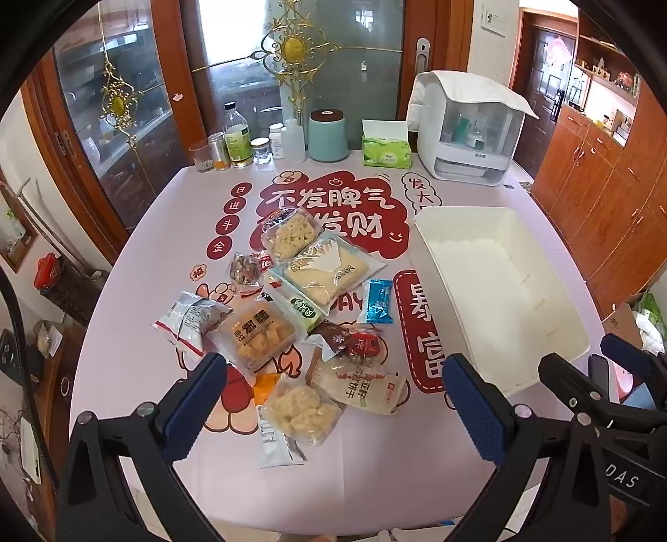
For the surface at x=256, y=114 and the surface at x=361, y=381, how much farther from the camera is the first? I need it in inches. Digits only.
11.4

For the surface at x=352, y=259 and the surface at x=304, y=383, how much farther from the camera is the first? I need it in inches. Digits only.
3.7

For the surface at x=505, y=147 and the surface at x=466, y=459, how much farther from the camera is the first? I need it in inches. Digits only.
9.5

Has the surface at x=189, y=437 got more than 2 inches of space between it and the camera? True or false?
true

